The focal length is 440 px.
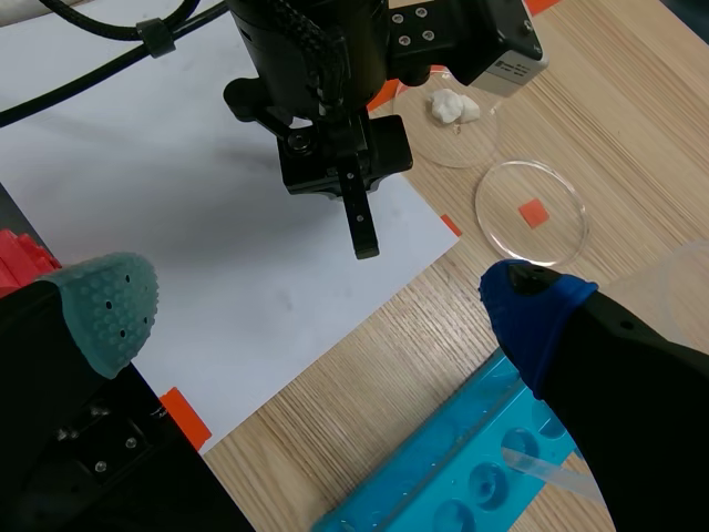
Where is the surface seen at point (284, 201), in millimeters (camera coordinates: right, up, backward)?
(-51, 42, -288)

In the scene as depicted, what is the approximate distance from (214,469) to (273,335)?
78 millimetres

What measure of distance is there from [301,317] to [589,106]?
1.036ft

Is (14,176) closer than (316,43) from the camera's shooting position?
No

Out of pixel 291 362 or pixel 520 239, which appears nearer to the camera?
pixel 291 362

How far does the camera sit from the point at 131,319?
9.8 cm

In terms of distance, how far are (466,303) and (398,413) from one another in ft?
0.286

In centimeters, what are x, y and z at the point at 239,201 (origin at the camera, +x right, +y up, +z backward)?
(-7.9, 4.1, -28.2)

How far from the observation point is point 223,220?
0.275m

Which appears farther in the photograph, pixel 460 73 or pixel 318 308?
pixel 318 308

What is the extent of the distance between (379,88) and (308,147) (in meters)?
0.041

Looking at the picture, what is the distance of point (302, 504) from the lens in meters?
0.233

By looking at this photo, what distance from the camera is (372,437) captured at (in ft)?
0.830

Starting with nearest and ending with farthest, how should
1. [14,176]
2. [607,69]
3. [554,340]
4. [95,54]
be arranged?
[554,340] < [14,176] < [95,54] < [607,69]

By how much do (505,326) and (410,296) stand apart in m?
0.186

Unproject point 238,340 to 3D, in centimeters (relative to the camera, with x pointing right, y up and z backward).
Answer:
(-7.2, -4.5, -25.4)

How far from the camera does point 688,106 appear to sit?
0.408m

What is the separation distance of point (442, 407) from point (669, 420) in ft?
0.696

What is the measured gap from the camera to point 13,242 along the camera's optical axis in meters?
0.221

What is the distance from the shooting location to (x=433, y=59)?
7.22 inches

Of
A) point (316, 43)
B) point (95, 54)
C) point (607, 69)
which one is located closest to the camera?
point (316, 43)

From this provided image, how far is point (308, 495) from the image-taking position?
0.236m

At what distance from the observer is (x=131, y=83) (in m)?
0.291
